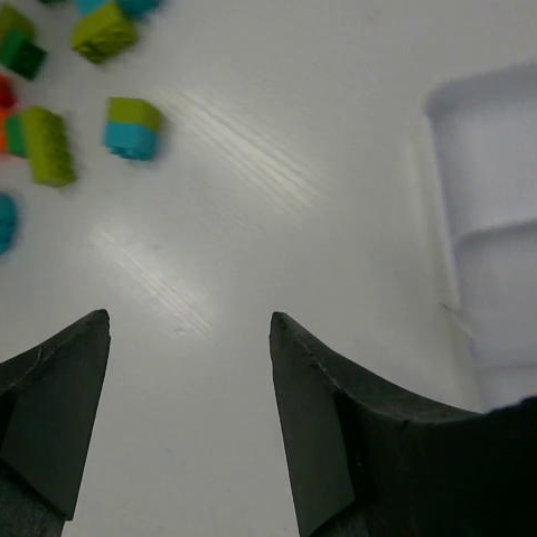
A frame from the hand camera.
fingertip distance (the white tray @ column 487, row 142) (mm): 252
